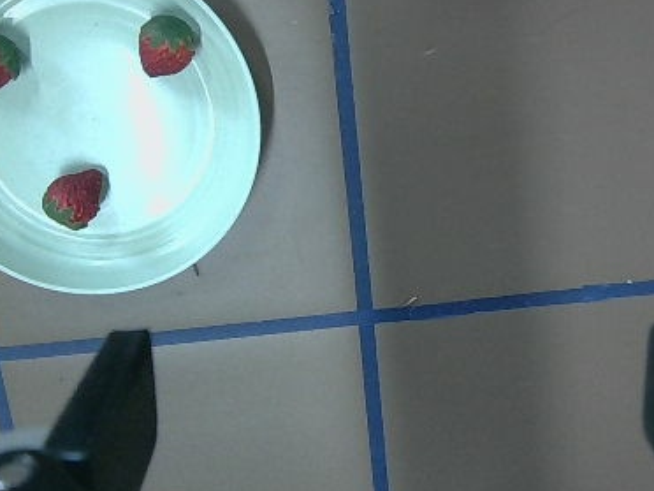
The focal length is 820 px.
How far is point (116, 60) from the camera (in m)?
0.466
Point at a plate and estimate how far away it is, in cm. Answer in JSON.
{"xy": [174, 138], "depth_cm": 47.8}
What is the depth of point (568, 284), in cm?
51.6
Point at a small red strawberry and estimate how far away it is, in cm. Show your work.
Pixel: (167, 39)
Edge pixels: (139, 45), (197, 45)
Span in pixels = 197 − 139 = 58 px
Physical span ≈ 3.1 cm
Distance = focal length × physical span ÷ span in pixels = 820 × 3.1 ÷ 58 = 43.8 cm
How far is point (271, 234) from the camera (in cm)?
50.3
